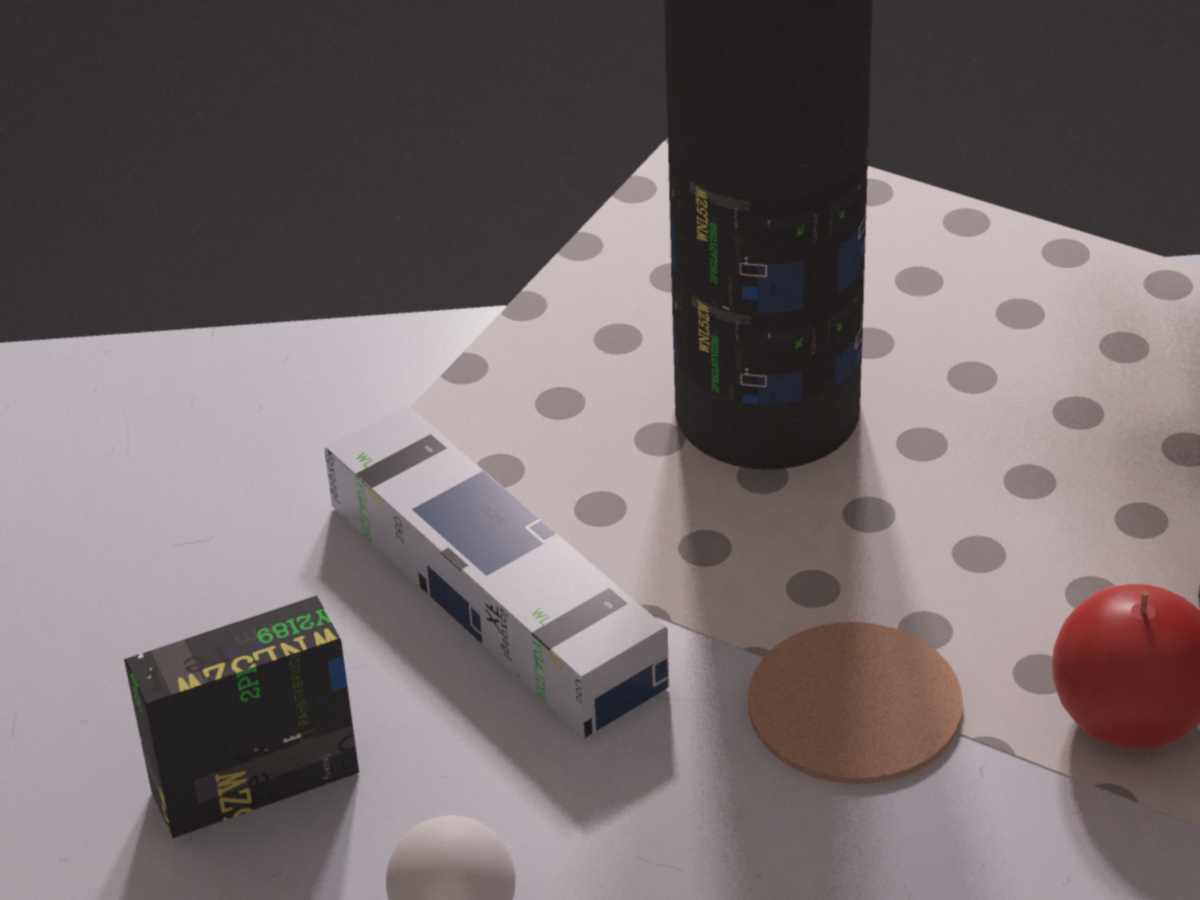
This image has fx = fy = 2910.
So how far away from us is point [135, 643] in this picture? Give it in cm.
128 cm.
Please report the distance between the lens and the box at pixel [499, 570]. Give it in cm.
125 cm.
Could you work out the distance between the coaster at pixel [855, 703] and the box at pixel [499, 570]? Give it in cm.
16 cm.
Report the depth value at the coaster at pixel [855, 703]. Give it in cm.
123 cm.
point [616, 706] further than 90 cm from cam
Yes.
What's the camera's distance to point [281, 728]? Give it in cm.
118 cm.
What's the z-distance of point [340, 483] from the camera? Give it in cm.
132 cm.
